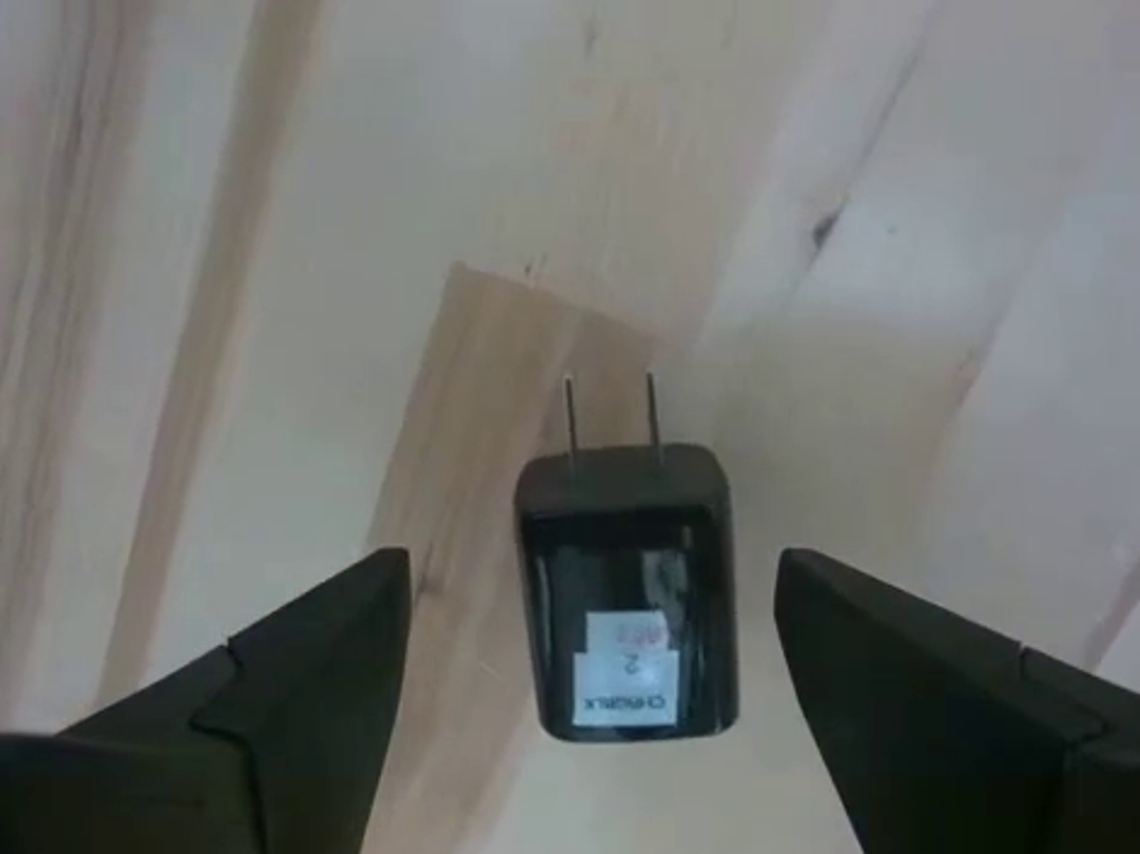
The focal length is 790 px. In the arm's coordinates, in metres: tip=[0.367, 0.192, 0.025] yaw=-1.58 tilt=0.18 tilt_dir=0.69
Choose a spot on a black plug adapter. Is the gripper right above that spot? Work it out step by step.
Black plug adapter: at (627, 588)
Where the gripper would land: (597, 569)
Offset right in the picture ≈ 0.004 m
Offset up in the picture ≈ -0.003 m
Picture right, in the arm's axes = (cos(yaw), sin(yaw)) = (cos(-1.58), sin(-1.58)) = (-0.009, -1.000)
Picture up, in the arm's axes = (-sin(yaw), cos(yaw)) = (1.000, -0.009)
Move = offset right · picture right + offset up · picture up = 0.004 · (-0.009, -1.000) + (-0.003) · (1.000, -0.009) = (-0.003, -0.004) m
Goal = tip + move = (0.367, 0.192) + (-0.003, -0.004) = (0.364, 0.188) m
Distance to move = √((-0.003)² + (-0.004)²) = 0.005 m
Lined up (within 0.02 m)? 0.005 < 0.02, so yes
